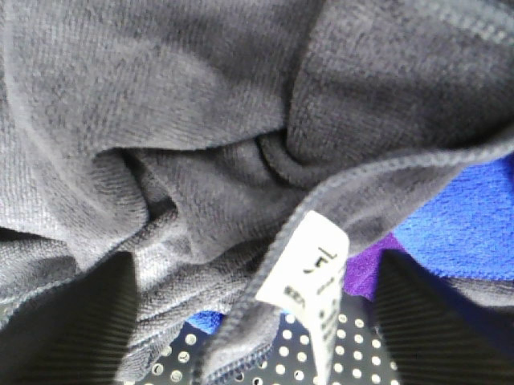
(1) Under 40 millimeters from my fingertips to the towel at x=201, y=104?
Solution: no
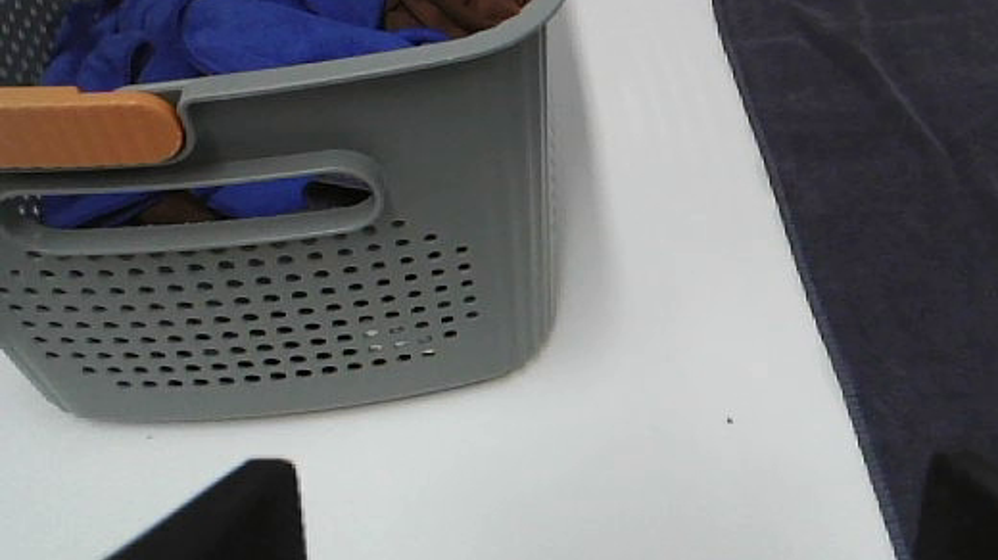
(2) Under 100 millimeters from my fingertips to the orange grip at x=89, y=125?
Solution: no
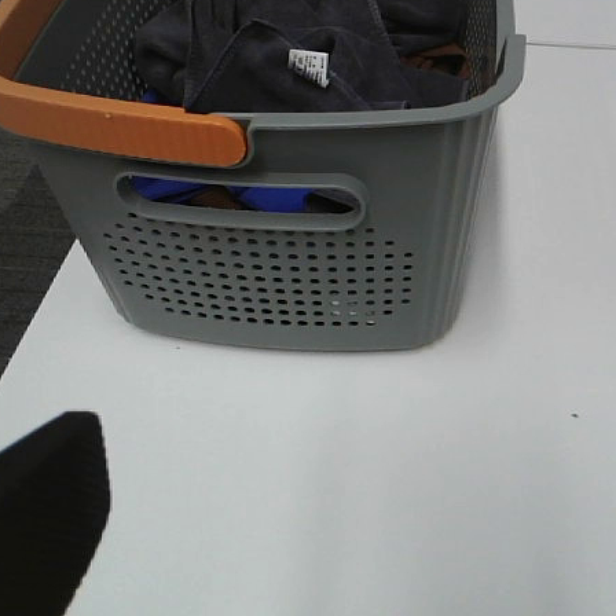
(3) Under 300 millimeters from my fingertips to the dark towel at x=337, y=41?
Solution: no
